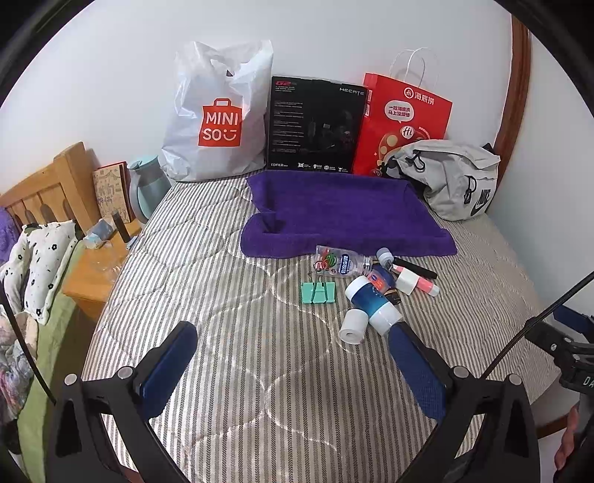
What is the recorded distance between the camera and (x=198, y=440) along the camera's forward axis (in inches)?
6.32

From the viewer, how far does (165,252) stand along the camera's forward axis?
33.0cm

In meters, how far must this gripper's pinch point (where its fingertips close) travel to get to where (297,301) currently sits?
0.158

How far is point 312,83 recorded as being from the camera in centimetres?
37.6

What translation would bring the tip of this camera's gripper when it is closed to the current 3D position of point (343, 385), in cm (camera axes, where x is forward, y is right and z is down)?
(8.4, 5.4, 10.2)

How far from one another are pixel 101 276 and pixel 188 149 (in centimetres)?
42.1

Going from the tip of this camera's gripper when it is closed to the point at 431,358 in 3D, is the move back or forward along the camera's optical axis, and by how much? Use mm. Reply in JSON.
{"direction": "back", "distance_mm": 59}

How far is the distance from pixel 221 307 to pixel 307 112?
42.7cm

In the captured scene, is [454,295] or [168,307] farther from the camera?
[454,295]

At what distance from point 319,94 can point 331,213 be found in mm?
268

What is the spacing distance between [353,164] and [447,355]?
0.467m

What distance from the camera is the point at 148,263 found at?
0.312m

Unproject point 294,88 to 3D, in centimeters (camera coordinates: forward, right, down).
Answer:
(38.5, 0.2, -35.8)

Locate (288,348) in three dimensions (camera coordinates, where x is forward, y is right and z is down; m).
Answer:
(0.243, -0.006, 0.101)

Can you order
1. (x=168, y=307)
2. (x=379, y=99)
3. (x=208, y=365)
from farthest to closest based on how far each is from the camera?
(x=379, y=99), (x=168, y=307), (x=208, y=365)

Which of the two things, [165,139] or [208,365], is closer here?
[208,365]

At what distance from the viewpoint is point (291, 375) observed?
22.1 cm

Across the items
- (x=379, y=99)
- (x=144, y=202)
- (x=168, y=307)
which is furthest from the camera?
(x=144, y=202)

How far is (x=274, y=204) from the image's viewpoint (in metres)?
0.416

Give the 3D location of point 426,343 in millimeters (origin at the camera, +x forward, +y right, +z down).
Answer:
(247, 172, 111)

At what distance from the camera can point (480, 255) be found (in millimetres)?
380

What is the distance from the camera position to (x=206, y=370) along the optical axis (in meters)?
0.216

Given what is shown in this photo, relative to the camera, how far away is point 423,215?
411 millimetres

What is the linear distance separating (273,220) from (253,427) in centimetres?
28.5

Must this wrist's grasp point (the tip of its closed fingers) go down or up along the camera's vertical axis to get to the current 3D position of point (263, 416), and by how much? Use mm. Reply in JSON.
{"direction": "down", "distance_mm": 123}

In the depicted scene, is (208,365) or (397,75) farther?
(397,75)

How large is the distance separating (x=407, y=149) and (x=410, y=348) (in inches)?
19.15
